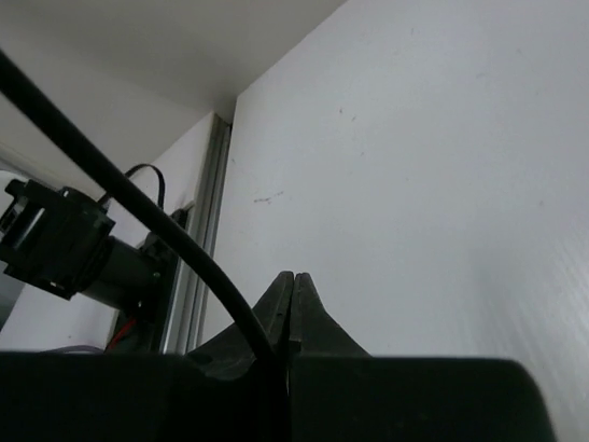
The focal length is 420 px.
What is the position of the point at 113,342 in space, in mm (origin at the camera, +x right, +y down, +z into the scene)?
(-183, 123, 431)

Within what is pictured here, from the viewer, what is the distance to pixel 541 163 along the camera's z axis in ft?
0.69

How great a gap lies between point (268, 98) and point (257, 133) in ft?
0.20

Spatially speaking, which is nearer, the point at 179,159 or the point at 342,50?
the point at 342,50

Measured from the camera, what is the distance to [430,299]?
216 mm

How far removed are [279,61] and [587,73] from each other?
40.6 cm

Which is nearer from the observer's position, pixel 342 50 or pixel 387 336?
pixel 387 336

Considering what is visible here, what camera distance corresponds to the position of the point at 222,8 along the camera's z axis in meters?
0.52

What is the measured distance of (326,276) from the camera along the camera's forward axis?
0.916 feet

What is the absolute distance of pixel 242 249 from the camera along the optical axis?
1.223 feet

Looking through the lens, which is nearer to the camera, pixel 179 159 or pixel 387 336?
pixel 387 336

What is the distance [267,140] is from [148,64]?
235mm

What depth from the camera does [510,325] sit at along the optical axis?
0.18m

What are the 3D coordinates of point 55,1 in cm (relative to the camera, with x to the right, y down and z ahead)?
(-28.2, -25.9, 51.0)

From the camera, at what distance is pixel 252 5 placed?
1.699ft

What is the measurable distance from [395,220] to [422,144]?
0.06m

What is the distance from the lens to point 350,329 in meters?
0.24
